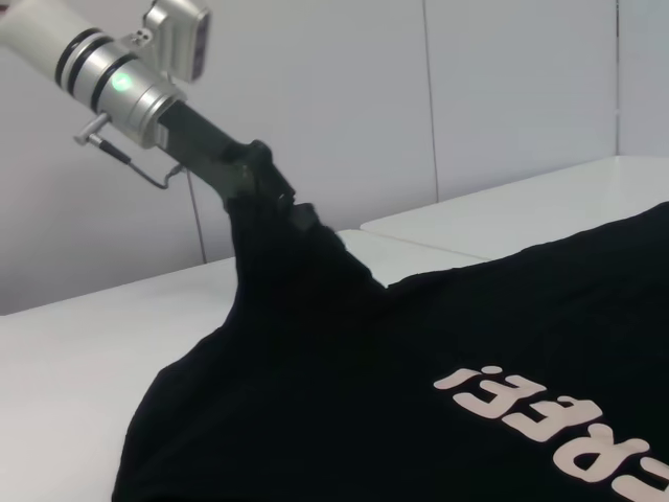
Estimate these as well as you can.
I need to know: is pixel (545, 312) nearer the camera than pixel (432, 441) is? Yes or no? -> No
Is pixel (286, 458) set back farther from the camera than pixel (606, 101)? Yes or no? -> No
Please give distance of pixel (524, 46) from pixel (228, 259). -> Best guess: 24.1 inches.
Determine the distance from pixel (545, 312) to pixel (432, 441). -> It comes to 8.2 inches.
